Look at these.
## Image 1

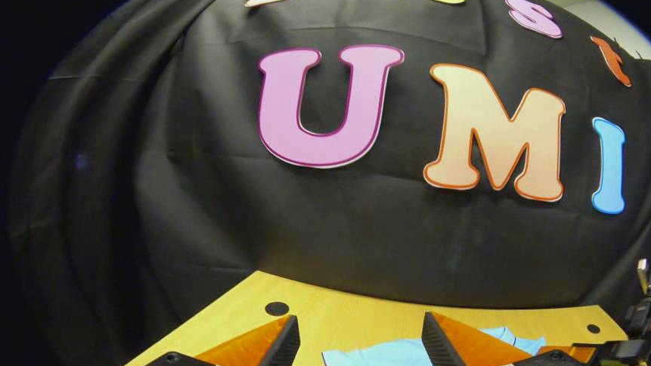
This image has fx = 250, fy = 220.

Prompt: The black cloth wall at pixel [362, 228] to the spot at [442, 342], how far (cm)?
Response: about 38.5 cm

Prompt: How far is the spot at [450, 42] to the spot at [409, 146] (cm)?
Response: about 30.7 cm

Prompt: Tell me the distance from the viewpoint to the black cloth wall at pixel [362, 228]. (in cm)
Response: about 46.8 cm

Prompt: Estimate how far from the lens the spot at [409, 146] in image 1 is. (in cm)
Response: about 42.6 cm

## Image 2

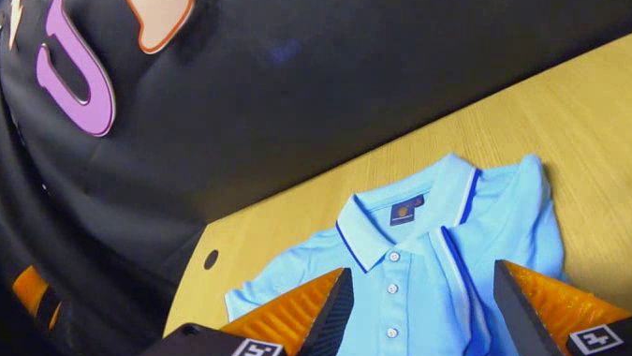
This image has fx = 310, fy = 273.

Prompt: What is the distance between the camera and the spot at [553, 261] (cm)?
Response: about 15.2 cm

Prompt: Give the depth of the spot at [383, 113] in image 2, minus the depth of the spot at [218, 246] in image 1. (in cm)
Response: -18.9 cm

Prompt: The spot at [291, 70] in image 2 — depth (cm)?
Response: about 34.9 cm

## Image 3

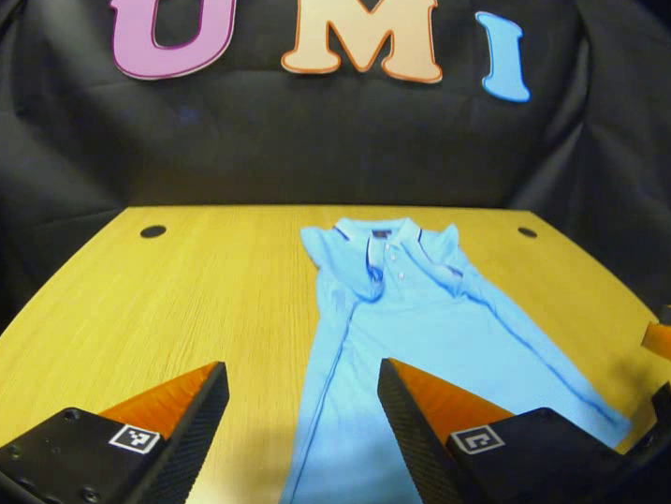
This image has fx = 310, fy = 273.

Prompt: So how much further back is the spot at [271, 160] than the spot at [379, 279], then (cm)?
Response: about 19.5 cm

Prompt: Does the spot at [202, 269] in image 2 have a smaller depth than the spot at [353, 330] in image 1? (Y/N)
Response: N

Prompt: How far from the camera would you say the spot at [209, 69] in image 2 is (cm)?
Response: about 36.6 cm

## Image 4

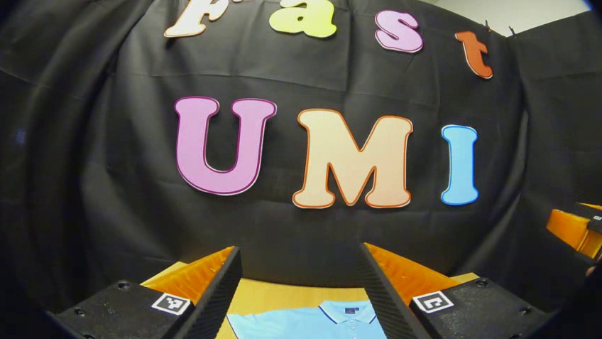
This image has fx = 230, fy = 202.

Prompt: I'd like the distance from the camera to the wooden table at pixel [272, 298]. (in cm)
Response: about 53.2 cm

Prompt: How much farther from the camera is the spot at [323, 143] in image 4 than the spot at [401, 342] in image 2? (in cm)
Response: 39.1 cm

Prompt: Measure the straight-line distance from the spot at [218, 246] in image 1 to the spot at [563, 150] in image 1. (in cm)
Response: about 86.4 cm

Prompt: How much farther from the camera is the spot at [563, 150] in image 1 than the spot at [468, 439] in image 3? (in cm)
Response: 26.0 cm

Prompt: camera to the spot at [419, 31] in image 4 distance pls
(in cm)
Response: about 62.1 cm

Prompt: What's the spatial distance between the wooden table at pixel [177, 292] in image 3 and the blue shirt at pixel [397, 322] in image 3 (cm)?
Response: about 28.4 cm

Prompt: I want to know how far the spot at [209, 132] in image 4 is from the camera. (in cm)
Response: about 59.3 cm

